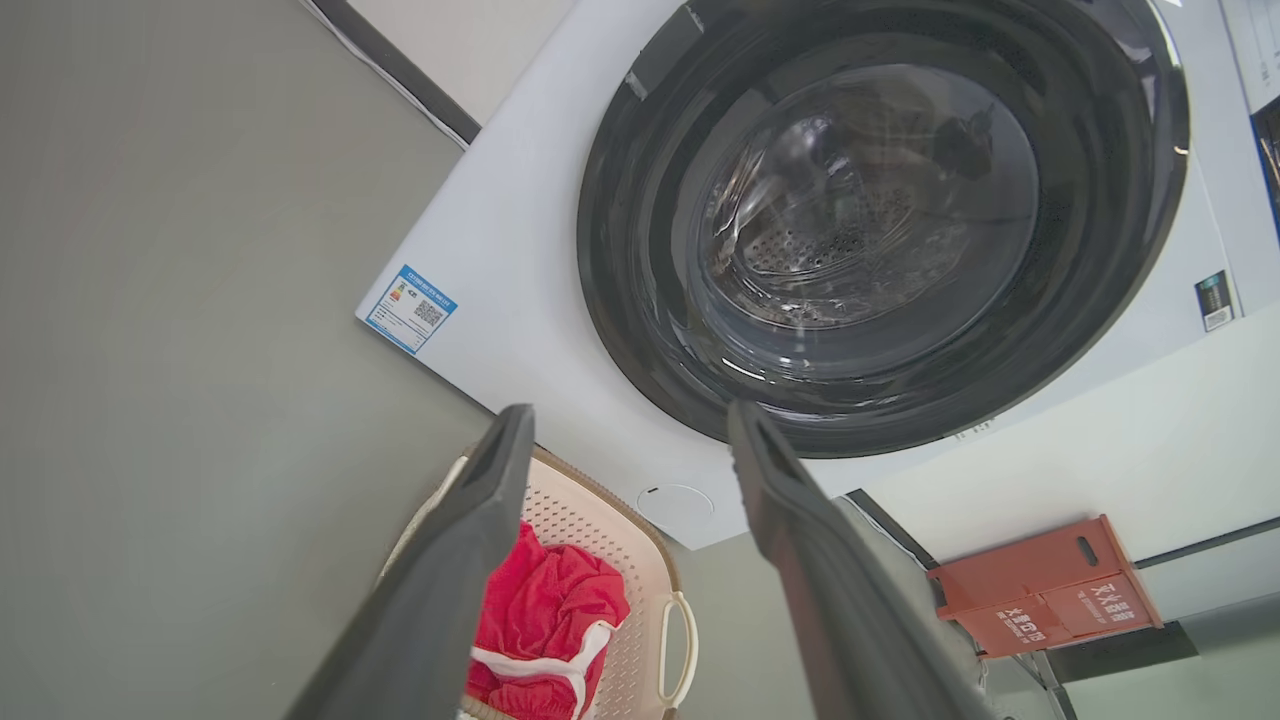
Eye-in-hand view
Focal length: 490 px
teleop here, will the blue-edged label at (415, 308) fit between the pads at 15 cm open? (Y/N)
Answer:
Y.
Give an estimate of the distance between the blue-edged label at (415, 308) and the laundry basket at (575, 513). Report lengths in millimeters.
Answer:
294 mm.
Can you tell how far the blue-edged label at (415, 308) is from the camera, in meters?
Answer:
0.542 m.
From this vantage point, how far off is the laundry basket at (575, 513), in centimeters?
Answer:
55.4 cm.
